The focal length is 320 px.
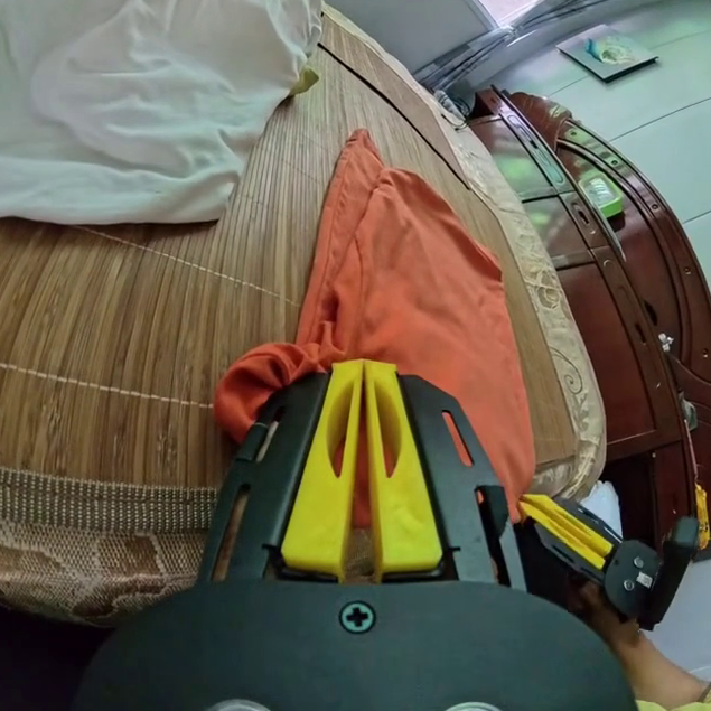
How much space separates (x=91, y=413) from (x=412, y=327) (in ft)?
0.691

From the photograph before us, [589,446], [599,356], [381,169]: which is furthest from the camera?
[599,356]

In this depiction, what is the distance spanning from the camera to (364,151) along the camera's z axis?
0.312m

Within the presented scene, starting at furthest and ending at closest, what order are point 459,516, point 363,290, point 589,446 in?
point 589,446, point 363,290, point 459,516

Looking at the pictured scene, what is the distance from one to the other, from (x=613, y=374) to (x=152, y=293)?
1040mm

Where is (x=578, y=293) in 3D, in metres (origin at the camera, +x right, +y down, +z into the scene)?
(0.712, -0.205, 0.858)

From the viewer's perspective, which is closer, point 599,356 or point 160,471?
point 160,471

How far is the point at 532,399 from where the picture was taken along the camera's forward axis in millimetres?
461

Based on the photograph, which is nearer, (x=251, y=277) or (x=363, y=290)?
(x=251, y=277)

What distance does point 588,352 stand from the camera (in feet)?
2.597

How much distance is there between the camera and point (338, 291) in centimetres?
19.2

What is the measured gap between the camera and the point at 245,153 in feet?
0.581

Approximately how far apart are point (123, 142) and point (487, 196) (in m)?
1.067

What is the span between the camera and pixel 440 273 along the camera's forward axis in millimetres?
312

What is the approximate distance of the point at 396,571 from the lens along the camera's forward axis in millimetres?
58

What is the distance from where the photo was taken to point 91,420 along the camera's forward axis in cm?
8.4

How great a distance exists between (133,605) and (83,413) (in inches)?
2.98

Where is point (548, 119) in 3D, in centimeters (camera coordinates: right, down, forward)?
(100.8, -125.9, 121.4)

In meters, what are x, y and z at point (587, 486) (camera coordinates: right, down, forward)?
(0.589, 0.324, 0.630)

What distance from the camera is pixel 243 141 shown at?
169mm

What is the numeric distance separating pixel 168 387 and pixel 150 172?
0.345 feet

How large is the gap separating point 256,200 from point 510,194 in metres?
1.182

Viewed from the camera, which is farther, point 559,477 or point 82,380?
point 559,477
